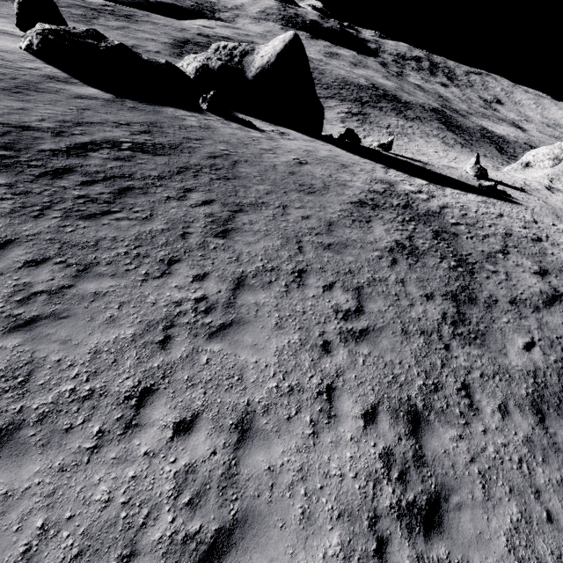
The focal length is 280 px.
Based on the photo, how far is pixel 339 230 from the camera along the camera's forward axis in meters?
12.2

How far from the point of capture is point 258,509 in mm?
4883

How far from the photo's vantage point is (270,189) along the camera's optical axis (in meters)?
13.2

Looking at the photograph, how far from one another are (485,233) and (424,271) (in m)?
7.57

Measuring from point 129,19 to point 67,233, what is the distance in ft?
229

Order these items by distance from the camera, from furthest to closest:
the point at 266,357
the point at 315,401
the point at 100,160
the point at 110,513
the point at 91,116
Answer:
1. the point at 91,116
2. the point at 100,160
3. the point at 266,357
4. the point at 315,401
5. the point at 110,513

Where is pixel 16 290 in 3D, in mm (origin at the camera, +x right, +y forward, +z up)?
(-6242, 6625, -217)

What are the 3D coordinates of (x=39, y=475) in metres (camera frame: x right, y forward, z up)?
(-3.89, 4.52, -3.11)

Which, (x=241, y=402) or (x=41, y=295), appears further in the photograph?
(x=41, y=295)

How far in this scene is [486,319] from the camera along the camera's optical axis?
10.4m

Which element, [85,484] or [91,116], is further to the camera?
[91,116]

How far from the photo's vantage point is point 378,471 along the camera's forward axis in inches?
228

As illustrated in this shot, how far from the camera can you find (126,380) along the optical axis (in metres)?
5.85

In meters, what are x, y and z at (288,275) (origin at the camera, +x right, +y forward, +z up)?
(0.25, 9.36, 0.19)

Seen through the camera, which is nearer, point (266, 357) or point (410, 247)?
point (266, 357)

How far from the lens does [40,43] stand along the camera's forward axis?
1723 centimetres

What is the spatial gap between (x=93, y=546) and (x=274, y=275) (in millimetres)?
6981

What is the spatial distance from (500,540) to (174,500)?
6194 mm

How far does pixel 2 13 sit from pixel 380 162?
5399 centimetres

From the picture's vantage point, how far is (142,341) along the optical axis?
6.53m

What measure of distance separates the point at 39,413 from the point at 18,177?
27.4 ft

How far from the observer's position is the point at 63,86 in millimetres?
15023

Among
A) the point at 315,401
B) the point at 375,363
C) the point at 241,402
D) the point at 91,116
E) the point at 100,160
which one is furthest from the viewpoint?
the point at 91,116
